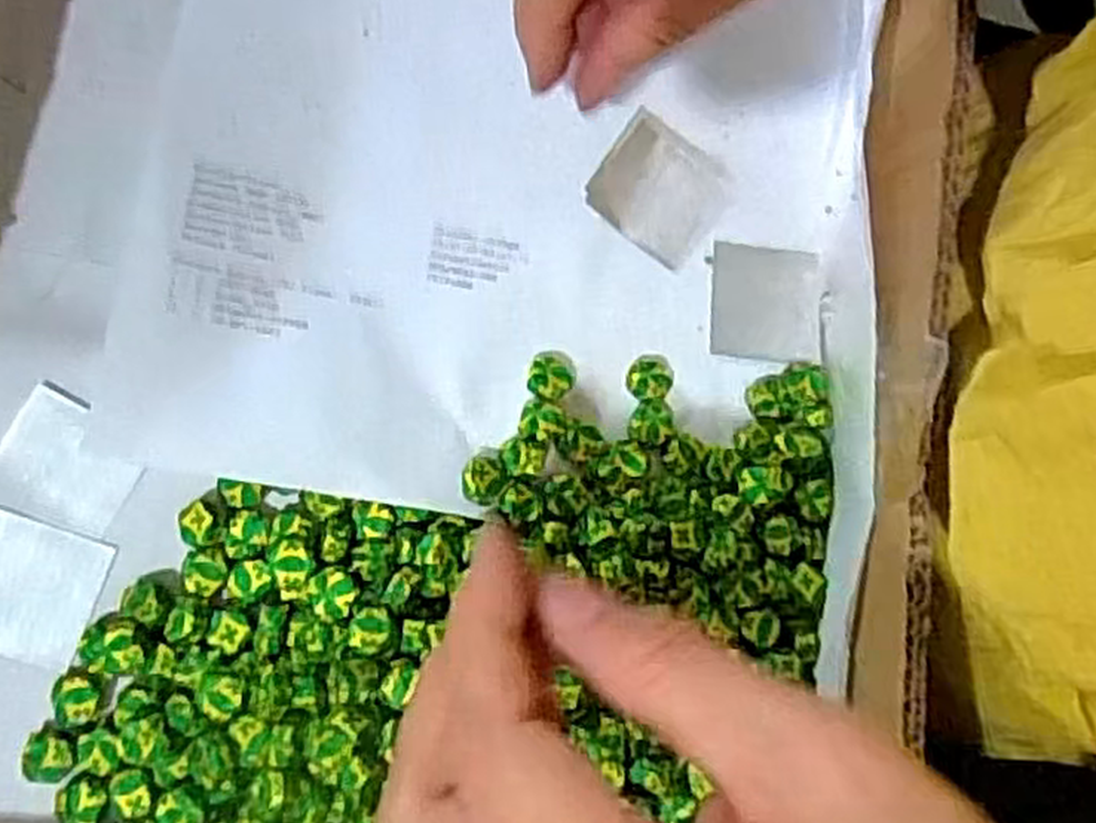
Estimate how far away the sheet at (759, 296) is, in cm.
31.1
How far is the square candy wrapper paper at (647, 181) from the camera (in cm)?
31.4
